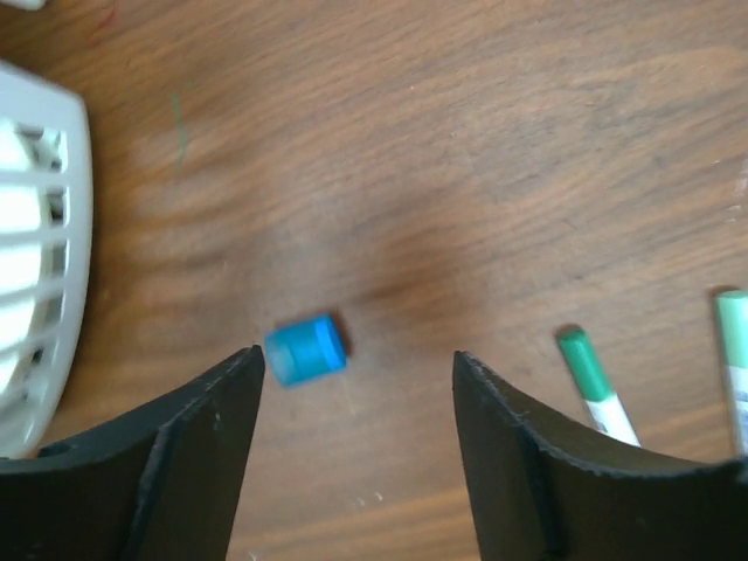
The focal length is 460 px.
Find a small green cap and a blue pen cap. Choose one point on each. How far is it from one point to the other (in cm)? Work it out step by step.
Small green cap: at (586, 367), depth ≈ 19.1 cm
Blue pen cap: at (305, 351), depth ≈ 19.8 cm
Difference in the image plane ≈ 12.0 cm
Depth difference = 19.8 − 19.1 = 0.7 cm
Straight-line distance = √(difference in the image plane² + depth difference²) = √(12.0² + 0.7²) = 12.0 cm
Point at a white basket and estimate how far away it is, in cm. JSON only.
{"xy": [44, 145], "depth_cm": 18.0}
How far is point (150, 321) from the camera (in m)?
0.222
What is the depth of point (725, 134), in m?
0.176
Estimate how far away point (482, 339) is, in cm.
20.4
